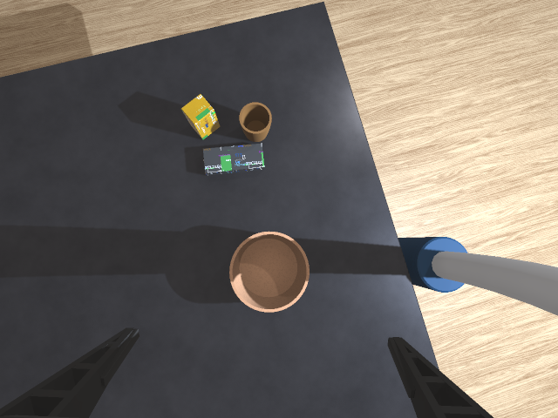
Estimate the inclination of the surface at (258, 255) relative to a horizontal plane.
~0 degrees
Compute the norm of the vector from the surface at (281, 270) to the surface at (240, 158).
~191 millimetres
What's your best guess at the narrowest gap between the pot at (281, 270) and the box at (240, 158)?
~106 millimetres
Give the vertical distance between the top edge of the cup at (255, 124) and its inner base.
~57 millimetres
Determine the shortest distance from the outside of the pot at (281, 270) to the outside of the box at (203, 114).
~181 millimetres
